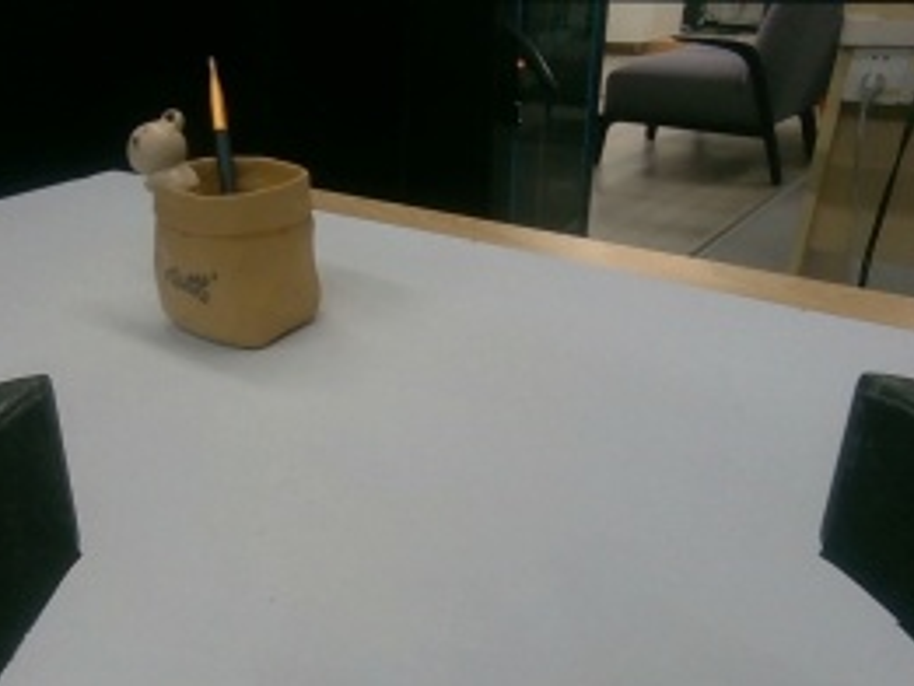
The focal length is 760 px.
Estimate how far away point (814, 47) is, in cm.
312.3
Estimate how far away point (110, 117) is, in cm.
96.6
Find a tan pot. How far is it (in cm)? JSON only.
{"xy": [232, 239], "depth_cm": 34.9}
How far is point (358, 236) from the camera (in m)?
0.520
